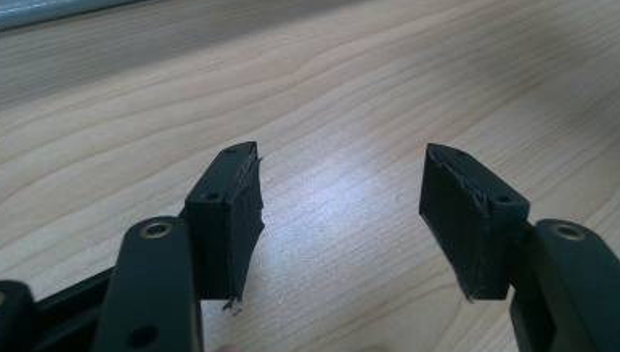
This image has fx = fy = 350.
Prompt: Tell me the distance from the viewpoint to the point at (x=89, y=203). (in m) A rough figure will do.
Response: The point at (x=89, y=203) sits about 0.13 meters away.

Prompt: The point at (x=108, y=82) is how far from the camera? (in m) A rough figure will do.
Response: About 0.15 meters from the camera.

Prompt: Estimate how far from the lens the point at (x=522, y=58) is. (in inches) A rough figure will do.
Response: The camera is 8 inches from the point at (x=522, y=58).

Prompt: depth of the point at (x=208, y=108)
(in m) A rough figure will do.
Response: 0.16 meters, roughly.

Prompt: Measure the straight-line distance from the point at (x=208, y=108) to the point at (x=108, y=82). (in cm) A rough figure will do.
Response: Around 4 centimeters, point to point.

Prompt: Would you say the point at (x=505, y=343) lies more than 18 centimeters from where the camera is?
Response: No.

